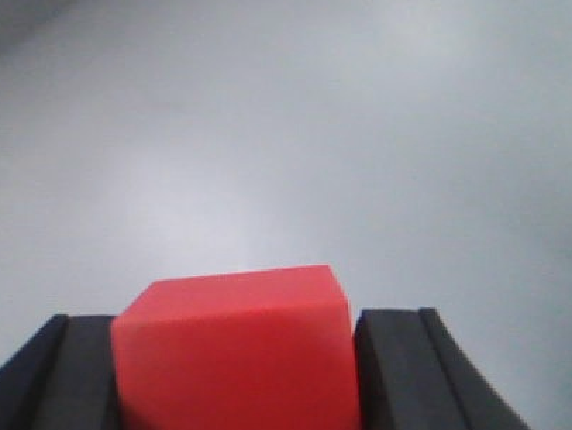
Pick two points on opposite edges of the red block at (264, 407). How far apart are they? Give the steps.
Physical span ≈ 3.3 cm
Opposite edges: (124, 421), (357, 399)
Span in the image = √((357 − 124)² + (421 − 399)²) = 234 px
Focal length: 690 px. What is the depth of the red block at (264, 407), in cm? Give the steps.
Depth = focal length × physical span ÷ span in the image = 690 × 3.3 ÷ 234 = 9.7 cm
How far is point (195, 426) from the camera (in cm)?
9.7
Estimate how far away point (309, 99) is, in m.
1.498
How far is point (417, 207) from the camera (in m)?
1.341
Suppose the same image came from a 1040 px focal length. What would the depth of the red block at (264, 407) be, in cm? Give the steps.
Depth = focal length × physical span ÷ span in the image = 1040 × 3.3 ÷ 234 = 14.7 cm
